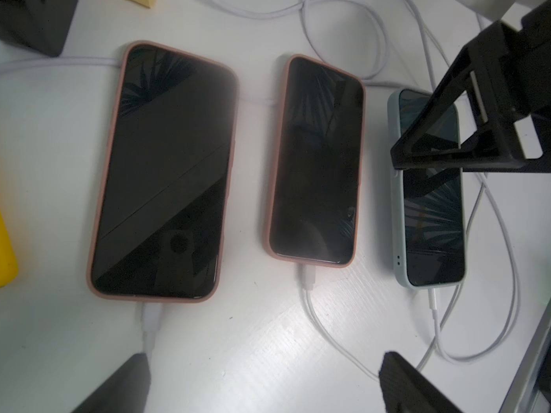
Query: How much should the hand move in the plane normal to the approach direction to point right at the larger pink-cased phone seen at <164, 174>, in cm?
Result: You'd move 6.0 centimeters to the left and 3.5 centimeters up.
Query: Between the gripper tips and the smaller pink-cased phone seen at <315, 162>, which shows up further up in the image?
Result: The smaller pink-cased phone seen at <315, 162> is further up in the image.
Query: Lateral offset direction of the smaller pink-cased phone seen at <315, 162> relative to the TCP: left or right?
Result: I'd say right.
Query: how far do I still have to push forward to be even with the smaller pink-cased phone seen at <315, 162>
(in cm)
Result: About 13.2 centimeters, forward only.
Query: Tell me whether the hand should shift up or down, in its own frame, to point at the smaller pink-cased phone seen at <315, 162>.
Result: Move the gripper up.
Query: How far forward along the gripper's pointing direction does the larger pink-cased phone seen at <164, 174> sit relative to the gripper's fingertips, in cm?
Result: Around 9.1 centimeters forward.
